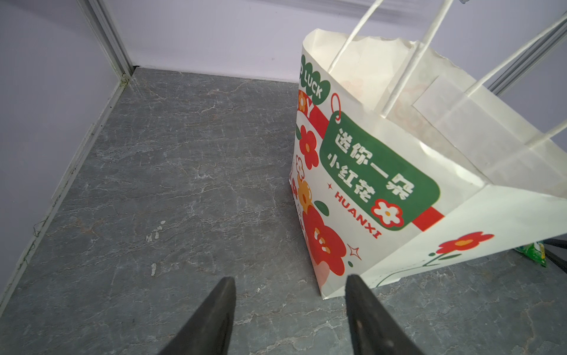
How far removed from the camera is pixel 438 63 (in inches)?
8.63

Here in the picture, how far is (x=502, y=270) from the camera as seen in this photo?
386mm

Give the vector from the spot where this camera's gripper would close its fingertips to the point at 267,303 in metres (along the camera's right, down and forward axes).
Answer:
(-0.030, 0.131, 0.207)

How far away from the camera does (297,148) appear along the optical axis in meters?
0.262

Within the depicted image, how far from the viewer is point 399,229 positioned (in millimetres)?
157

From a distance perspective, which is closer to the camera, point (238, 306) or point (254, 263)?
point (238, 306)

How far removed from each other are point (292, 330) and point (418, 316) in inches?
8.22

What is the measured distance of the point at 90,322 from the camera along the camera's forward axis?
0.261 meters

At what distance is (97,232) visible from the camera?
1.038 ft

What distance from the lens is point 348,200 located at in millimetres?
185

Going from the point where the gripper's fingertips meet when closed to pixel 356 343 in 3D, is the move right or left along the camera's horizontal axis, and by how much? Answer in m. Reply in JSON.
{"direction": "right", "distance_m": 0.029}

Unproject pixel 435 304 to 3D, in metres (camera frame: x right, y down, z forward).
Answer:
(0.251, 0.205, 0.336)

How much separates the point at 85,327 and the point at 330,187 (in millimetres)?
356

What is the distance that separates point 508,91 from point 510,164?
78.8cm

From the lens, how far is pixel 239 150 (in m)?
0.441

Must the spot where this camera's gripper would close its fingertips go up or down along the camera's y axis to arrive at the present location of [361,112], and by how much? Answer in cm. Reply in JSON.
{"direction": "up", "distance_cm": 9.2}

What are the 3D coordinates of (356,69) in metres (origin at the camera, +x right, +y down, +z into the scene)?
(0.081, -0.116, 0.234)

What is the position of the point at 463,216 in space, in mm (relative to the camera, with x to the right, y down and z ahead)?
(116, 26, 131)

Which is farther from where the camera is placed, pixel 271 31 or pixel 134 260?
pixel 271 31

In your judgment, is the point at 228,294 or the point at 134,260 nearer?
the point at 228,294

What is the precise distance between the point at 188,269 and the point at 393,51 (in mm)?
391

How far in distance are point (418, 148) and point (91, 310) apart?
0.417 m

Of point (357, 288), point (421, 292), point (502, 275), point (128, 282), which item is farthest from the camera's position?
point (502, 275)

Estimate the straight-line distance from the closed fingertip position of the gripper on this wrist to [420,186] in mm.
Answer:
106

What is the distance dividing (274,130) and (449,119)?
34.3cm

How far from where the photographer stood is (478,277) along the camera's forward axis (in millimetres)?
372

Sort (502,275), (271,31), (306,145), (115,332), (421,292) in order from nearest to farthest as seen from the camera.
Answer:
(306,145)
(115,332)
(421,292)
(502,275)
(271,31)
